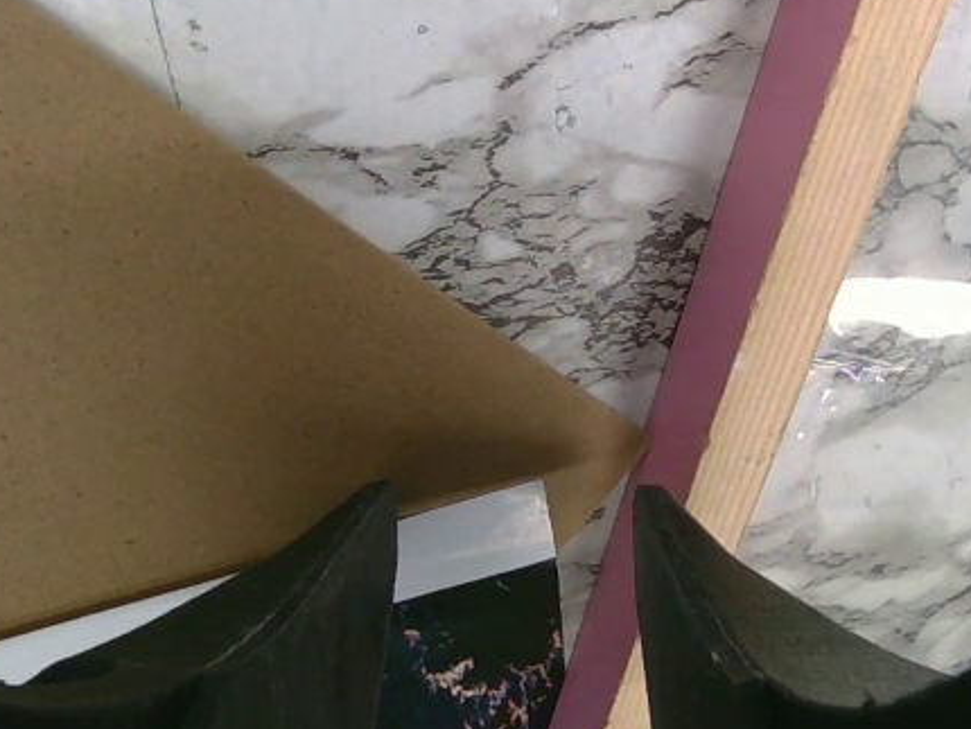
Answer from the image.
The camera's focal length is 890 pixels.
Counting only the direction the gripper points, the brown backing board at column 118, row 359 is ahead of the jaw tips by 6 mm.
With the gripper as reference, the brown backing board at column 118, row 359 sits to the left.
